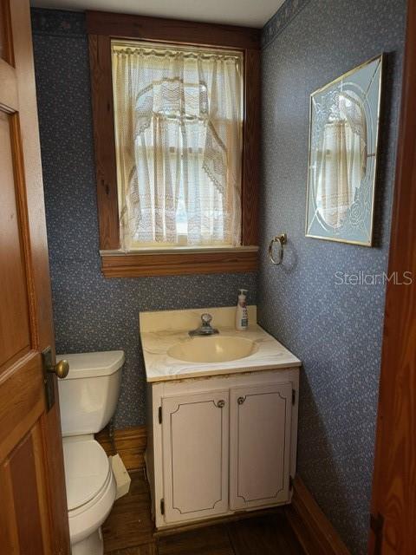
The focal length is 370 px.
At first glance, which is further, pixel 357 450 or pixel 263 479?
pixel 263 479

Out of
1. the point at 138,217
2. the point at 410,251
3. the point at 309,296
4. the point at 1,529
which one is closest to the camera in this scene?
the point at 410,251

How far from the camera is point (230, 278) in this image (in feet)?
7.20

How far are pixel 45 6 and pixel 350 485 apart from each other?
243 centimetres

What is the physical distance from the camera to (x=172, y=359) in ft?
5.65

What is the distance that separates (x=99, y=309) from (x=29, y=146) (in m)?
1.22

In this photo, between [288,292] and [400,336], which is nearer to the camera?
[400,336]

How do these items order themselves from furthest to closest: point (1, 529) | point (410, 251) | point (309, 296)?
point (309, 296), point (1, 529), point (410, 251)

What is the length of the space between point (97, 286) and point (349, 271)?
4.32 ft

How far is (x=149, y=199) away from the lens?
196 cm

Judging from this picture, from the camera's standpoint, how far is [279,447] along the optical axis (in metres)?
1.73

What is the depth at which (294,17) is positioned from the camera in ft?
5.25

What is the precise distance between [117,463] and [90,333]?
76 cm

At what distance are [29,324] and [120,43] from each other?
157 cm

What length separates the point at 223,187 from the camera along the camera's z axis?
2.05 m

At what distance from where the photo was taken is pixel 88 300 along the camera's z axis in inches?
79.7

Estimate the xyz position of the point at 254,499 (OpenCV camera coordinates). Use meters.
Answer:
(0.22, 1.04, 1.74)

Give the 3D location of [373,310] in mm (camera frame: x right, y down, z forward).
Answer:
(532, 107, 1188)

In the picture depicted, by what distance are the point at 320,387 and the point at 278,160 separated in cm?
109

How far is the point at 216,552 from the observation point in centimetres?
161

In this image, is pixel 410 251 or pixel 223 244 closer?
pixel 410 251

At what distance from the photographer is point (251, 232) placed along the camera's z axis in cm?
215

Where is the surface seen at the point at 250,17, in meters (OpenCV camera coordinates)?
(0.21, -1.29, 1.84)
